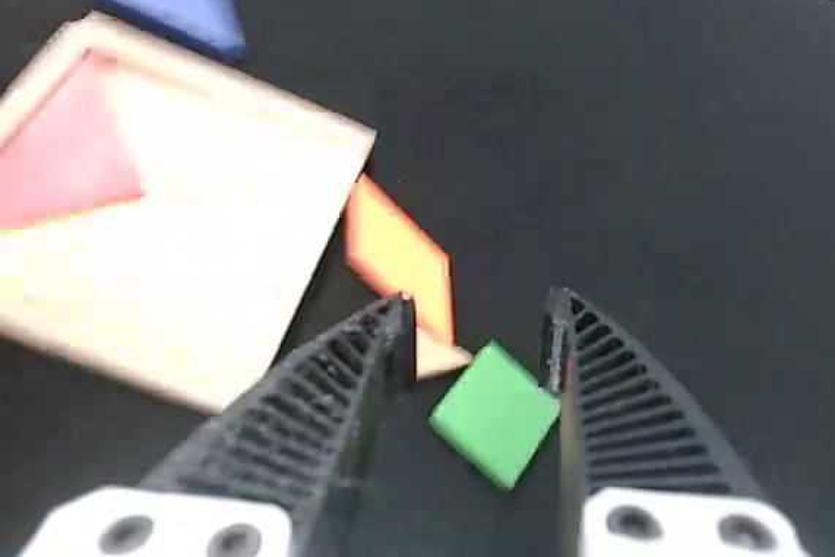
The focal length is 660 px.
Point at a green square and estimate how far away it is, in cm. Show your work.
Position in the image: (496, 414)
Edge pixels: (456, 380), (538, 449)
Size in the image = √((538 − 456)² + (449 − 380)²) = 107 px
Real size ≈ 3.7 cm
Depth = focal length × real size / size in the image = 660 × 3.7 / 107 = 22.8 cm
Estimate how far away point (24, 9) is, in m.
0.251
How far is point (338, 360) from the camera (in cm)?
10.6
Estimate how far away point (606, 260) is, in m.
0.276
